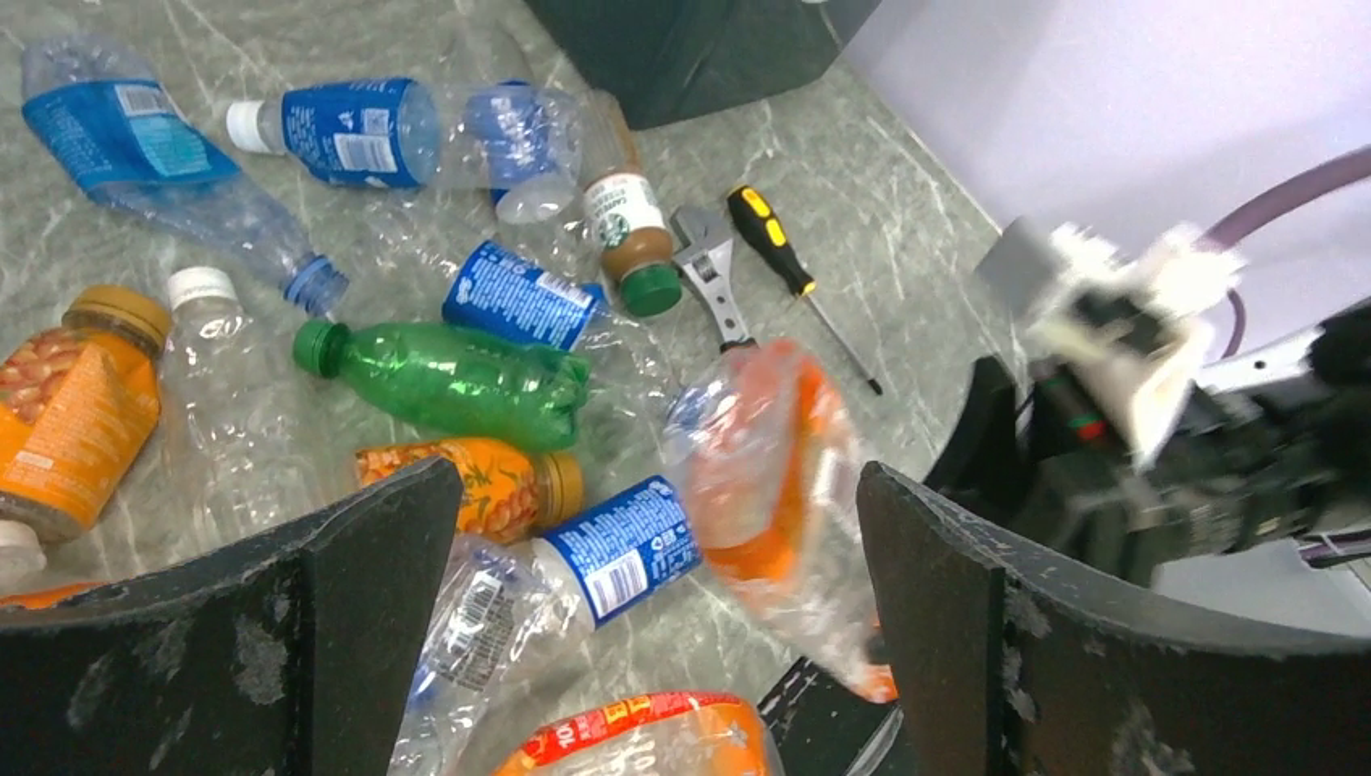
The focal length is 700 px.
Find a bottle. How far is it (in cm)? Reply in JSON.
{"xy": [464, 383], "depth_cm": 37.1}
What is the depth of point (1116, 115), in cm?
64.8
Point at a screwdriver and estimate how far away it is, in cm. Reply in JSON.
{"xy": [759, 227], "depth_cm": 55.3}
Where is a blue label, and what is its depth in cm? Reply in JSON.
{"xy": [626, 545], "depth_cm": 36.2}
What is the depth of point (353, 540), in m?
0.102
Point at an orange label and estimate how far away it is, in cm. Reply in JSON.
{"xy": [78, 379], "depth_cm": 30.2}
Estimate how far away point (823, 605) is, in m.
0.269
